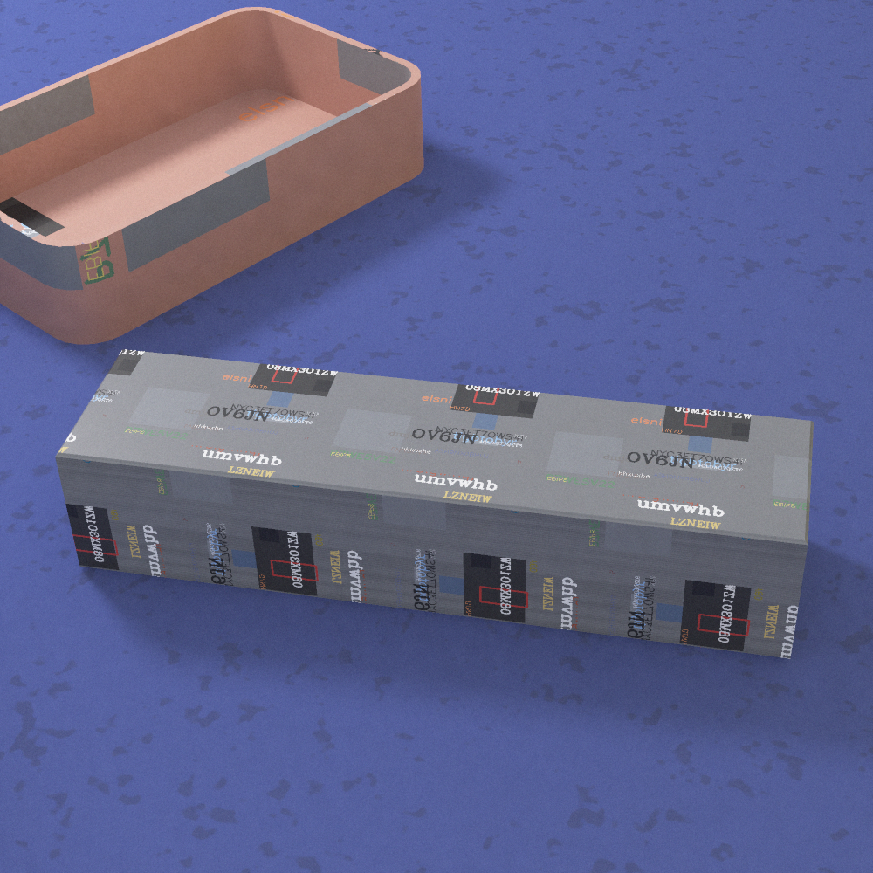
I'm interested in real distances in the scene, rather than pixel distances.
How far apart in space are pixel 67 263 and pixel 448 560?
0.162 meters

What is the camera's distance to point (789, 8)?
2.164ft

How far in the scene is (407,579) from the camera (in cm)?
38.3

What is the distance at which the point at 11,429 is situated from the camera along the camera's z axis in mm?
451

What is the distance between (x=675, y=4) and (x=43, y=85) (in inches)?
10.16

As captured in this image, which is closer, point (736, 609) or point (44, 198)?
point (736, 609)

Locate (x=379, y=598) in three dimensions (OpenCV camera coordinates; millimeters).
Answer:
(-14, 39, 389)

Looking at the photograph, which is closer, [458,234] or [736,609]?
[736,609]

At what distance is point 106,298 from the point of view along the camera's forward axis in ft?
1.562

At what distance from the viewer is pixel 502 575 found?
0.376 metres

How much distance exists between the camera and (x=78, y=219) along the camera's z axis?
0.535 meters

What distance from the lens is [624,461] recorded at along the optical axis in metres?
0.374

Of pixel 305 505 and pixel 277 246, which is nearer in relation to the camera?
pixel 305 505

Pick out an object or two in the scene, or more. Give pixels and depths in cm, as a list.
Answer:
- tray [182,140]: 57.7 cm

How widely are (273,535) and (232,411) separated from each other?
0.033 metres

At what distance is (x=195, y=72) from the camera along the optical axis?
23.05 inches

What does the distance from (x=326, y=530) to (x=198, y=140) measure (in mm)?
243

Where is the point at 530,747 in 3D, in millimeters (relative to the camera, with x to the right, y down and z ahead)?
(21, 69, 355)
